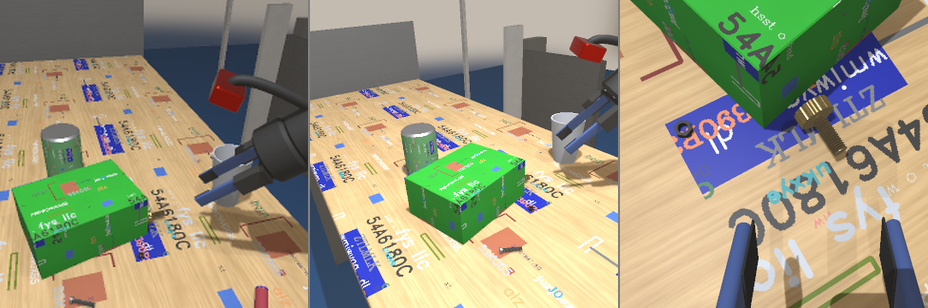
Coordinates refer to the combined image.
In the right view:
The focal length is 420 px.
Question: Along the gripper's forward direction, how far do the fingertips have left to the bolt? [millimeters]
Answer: Approx. 110 millimeters

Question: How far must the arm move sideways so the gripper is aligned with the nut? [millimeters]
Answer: Left 85 millimeters

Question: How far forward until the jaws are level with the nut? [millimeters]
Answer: Approx. 113 millimeters

